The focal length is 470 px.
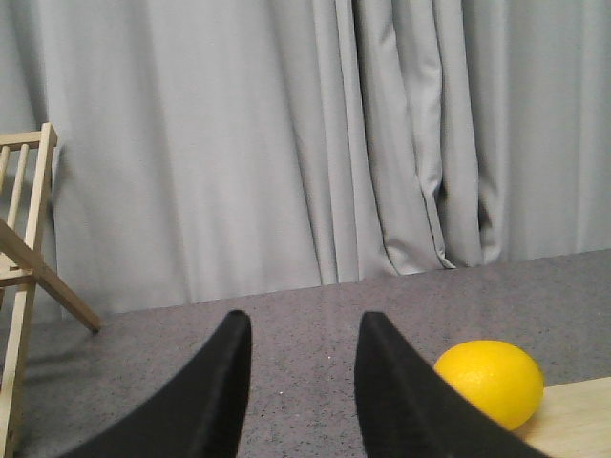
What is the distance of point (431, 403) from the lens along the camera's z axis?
0.08 m

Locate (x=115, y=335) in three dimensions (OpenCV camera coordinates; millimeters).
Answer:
(-246, 163, 614)

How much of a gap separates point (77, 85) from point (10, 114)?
0.326ft

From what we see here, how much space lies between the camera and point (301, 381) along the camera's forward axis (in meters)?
0.47

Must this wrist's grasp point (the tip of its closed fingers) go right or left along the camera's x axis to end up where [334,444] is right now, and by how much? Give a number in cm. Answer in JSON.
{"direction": "right", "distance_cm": 2.3}

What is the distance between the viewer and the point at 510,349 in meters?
0.35

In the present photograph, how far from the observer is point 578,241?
2.427 ft

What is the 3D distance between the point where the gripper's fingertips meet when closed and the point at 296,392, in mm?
369

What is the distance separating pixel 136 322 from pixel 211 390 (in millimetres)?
620

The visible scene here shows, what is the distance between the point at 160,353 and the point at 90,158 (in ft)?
0.89

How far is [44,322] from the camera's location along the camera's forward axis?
2.201ft

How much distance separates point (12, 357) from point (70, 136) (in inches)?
11.82

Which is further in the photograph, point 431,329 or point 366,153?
point 366,153

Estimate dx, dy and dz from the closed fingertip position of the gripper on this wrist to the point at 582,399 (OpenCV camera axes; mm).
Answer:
(223, 120, 266)

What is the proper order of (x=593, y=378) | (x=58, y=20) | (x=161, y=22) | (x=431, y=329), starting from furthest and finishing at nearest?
(x=161, y=22)
(x=58, y=20)
(x=431, y=329)
(x=593, y=378)

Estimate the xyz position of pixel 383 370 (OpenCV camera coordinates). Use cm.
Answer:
(1.5, 3.2, 9.3)

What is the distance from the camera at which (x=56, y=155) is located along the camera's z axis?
2.016 ft

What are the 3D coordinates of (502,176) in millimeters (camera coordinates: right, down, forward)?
(287, -49, 690)

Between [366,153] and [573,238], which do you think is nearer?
[366,153]

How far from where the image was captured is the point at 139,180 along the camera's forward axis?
0.65 meters

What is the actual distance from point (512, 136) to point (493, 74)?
9.7cm

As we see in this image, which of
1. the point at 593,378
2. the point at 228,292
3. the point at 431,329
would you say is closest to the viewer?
the point at 593,378

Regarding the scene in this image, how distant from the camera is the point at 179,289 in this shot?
69.3cm

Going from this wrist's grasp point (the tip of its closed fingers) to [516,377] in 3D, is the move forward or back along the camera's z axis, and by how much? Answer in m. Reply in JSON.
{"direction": "forward", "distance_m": 0.216}

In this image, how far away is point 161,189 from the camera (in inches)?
26.22

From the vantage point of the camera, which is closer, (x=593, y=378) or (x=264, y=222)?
(x=593, y=378)

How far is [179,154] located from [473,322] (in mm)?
451
